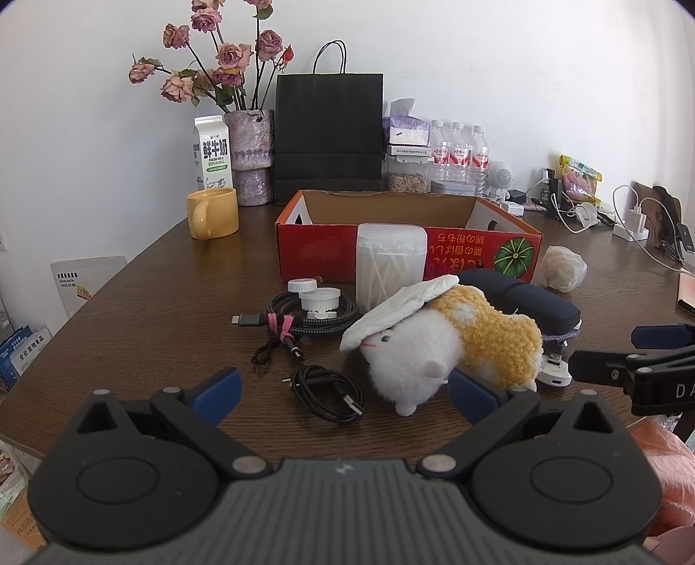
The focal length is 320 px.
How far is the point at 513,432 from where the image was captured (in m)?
0.07

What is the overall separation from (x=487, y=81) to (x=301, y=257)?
809mm

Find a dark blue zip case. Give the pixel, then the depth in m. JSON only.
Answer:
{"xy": [526, 296], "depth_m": 0.277}

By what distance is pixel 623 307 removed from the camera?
1.097 feet

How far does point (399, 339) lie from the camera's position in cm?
21.0

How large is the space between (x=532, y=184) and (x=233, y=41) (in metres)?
0.98

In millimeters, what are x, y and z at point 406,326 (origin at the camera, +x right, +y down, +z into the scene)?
(42, 25, 221)

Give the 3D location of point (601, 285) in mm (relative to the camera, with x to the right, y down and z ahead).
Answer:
(407, -7, 397)

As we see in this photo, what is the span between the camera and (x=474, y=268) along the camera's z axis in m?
0.38

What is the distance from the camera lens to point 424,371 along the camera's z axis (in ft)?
0.63

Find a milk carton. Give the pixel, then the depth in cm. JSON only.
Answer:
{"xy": [212, 152], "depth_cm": 64.0}

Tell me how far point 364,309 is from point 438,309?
0.328 feet

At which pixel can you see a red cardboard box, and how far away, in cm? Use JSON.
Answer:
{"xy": [478, 250], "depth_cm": 36.3}

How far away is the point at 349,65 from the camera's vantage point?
70.5cm

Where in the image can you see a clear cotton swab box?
(390, 261)

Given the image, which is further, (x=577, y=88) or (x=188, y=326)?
(x=577, y=88)

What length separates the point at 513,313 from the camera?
0.28 m

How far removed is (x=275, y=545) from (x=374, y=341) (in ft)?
0.60

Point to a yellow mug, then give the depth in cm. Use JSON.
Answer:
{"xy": [213, 213], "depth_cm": 51.5}

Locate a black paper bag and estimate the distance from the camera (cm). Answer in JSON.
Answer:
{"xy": [330, 131], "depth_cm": 69.4}

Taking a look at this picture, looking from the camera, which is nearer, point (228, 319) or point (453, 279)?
point (453, 279)

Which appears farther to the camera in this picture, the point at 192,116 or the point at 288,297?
the point at 192,116

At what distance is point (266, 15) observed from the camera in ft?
1.45
